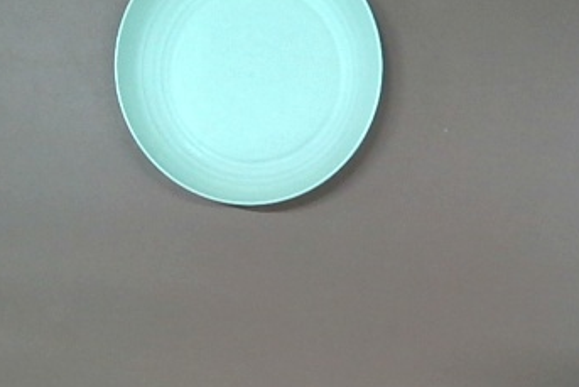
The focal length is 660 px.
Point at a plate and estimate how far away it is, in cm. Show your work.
Location: (248, 46)
Edge pixels: (115, 65), (382, 65)
Apparent size = 382 - 115 = 267 px
Real size ≈ 23.0 cm
Depth = focal length × real size / apparent size = 660 × 23.0 / 267 = 56.9 cm
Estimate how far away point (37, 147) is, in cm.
59.3
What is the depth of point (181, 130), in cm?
57.7
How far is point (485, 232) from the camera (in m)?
0.58
